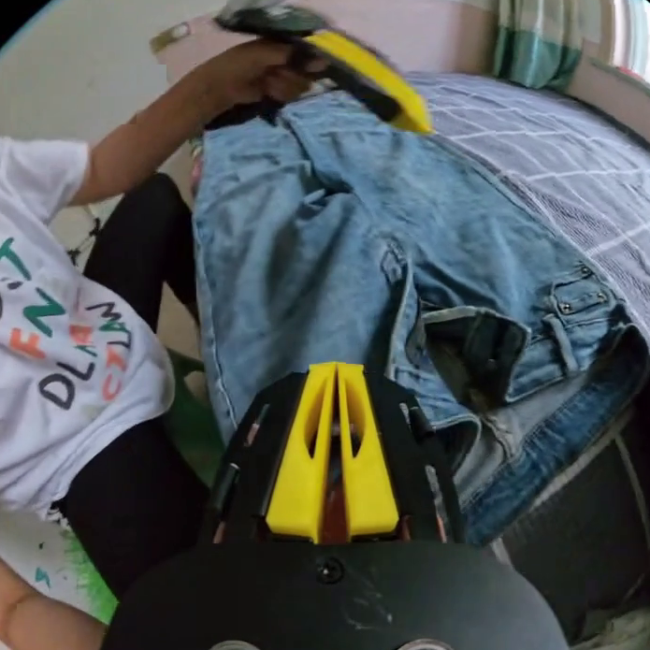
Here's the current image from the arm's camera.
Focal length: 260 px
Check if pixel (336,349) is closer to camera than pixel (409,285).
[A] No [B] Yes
B
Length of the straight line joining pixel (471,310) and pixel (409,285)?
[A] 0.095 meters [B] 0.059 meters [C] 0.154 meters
B
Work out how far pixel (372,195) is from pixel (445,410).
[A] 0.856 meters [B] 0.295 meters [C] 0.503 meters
B
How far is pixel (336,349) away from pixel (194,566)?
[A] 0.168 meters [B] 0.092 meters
A
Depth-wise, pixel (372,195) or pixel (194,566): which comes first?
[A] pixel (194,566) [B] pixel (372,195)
A
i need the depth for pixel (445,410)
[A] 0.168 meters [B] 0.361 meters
A
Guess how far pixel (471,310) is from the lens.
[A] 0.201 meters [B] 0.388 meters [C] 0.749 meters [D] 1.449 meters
A
